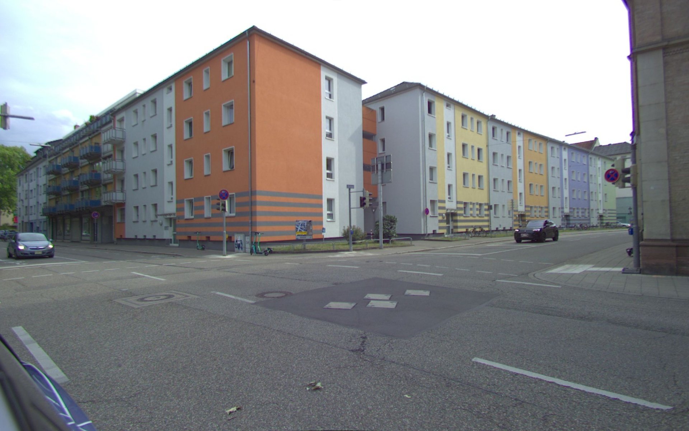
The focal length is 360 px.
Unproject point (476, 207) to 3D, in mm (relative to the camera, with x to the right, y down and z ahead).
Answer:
(13583, -690, 35436)

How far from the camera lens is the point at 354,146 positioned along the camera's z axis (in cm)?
2703

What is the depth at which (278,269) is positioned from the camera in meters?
13.5

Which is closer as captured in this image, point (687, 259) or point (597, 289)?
point (597, 289)

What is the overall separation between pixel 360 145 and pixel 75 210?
107 ft

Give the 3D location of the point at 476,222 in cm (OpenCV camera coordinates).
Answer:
(1357, 81, 3535)

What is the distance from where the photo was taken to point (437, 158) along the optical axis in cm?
3064

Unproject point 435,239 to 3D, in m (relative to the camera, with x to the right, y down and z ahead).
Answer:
(8.07, 2.07, 30.16)

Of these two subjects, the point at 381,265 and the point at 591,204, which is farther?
the point at 591,204

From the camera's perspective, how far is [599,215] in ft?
197

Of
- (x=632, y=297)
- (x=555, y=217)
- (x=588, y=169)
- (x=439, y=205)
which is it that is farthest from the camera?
(x=588, y=169)

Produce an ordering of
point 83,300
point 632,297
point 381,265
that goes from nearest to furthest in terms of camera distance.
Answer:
point 632,297 → point 83,300 → point 381,265

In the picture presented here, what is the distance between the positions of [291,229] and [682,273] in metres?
17.3

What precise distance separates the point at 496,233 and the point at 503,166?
7.59 meters

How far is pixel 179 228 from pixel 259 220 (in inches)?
354

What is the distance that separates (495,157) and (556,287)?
111 feet

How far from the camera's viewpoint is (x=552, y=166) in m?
49.4

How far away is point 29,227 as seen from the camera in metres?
63.1

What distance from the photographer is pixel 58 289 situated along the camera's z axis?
32.3 feet

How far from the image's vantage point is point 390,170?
20.8 m

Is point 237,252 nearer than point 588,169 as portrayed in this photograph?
Yes

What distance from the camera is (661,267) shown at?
30.4 ft

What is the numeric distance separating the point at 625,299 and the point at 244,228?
17.5 m
